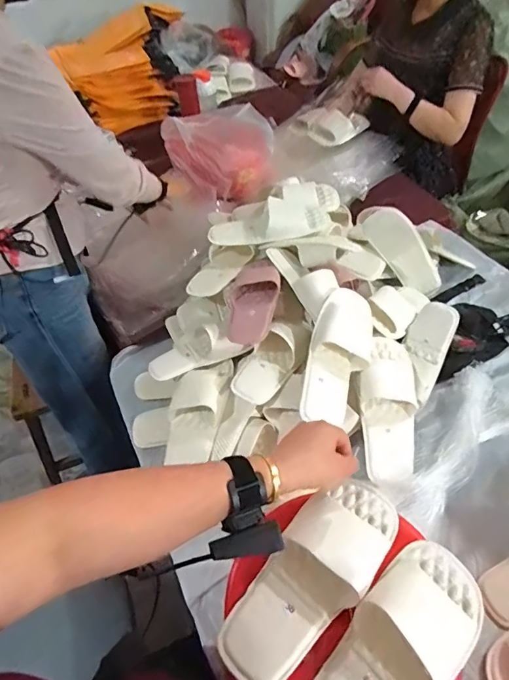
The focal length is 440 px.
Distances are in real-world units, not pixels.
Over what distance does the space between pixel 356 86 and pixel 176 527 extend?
1469mm

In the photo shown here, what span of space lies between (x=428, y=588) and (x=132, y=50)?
1.90 metres

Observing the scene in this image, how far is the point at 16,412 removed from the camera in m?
1.15

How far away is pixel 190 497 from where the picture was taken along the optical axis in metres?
0.39

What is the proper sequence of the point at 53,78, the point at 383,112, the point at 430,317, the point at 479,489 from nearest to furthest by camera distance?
the point at 53,78, the point at 479,489, the point at 430,317, the point at 383,112

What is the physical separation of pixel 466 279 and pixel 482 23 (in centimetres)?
76.1

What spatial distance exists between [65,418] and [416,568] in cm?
81.7

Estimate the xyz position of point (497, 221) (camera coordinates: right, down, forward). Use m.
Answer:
(0.810, -0.393, 1.477)

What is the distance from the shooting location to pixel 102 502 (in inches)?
14.36

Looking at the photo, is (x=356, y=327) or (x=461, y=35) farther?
(x=461, y=35)

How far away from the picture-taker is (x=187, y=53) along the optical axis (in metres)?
1.77

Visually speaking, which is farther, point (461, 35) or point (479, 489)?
point (461, 35)

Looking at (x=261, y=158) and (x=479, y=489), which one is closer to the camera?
(x=479, y=489)

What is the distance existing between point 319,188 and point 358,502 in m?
0.84

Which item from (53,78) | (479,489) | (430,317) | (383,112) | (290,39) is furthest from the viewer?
(290,39)

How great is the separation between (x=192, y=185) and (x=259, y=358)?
2.126ft

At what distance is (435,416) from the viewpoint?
86.6cm

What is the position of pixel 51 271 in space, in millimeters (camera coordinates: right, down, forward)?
(-402, -135, 876)

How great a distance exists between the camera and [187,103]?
1.48 metres

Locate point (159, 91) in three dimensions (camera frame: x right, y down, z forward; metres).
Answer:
(-0.339, -0.892, 1.592)

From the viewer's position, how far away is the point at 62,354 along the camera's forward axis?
983 mm

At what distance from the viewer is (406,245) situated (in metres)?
1.04

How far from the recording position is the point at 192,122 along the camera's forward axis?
4.172 ft
